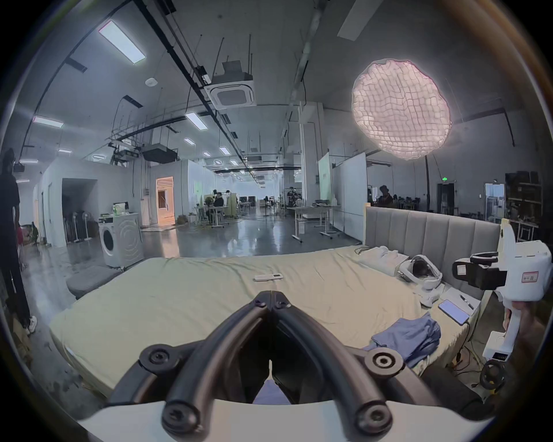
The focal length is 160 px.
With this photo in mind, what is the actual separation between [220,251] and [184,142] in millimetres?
6458

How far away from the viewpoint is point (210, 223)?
5.894 metres

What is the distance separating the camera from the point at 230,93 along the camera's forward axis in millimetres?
2671

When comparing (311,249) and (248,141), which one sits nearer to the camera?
(311,249)

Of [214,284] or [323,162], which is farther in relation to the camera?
[323,162]

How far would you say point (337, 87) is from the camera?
4221 millimetres

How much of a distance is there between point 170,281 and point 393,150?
1901 mm

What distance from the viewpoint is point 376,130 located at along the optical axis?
1075 mm

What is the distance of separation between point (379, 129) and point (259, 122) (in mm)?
7085

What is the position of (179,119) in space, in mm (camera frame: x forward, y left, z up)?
(3856, 3052, 3194)

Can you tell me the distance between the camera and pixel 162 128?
526.9 centimetres

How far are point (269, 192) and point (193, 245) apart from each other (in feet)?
15.031

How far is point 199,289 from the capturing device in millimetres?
718

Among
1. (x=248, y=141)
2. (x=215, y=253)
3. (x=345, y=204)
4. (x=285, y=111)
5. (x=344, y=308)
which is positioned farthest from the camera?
(x=248, y=141)

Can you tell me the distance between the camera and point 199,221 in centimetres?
621.8

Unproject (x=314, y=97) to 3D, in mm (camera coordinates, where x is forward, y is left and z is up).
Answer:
(5112, -1496, 4878)

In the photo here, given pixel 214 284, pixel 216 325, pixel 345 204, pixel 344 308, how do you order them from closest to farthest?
1. pixel 216 325
2. pixel 344 308
3. pixel 214 284
4. pixel 345 204

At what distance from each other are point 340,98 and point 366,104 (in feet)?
19.379

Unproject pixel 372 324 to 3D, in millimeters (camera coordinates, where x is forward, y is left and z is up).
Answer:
(433, -335, -358)

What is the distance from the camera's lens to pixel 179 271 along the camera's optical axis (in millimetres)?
923

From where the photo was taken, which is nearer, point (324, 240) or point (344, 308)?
point (344, 308)

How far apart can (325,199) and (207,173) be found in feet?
17.743

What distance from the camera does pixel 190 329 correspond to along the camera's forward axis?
1.449ft
